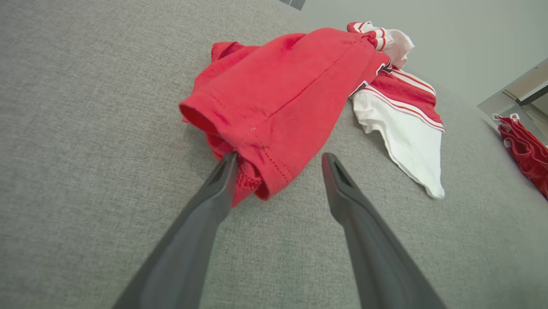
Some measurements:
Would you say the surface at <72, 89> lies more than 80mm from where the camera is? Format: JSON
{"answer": true}

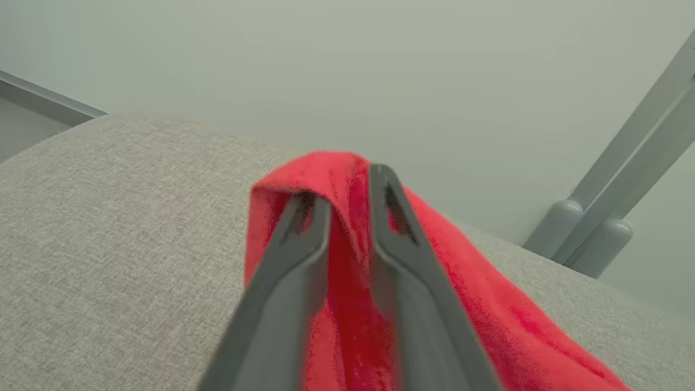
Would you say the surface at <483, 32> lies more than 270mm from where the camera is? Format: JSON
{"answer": true}

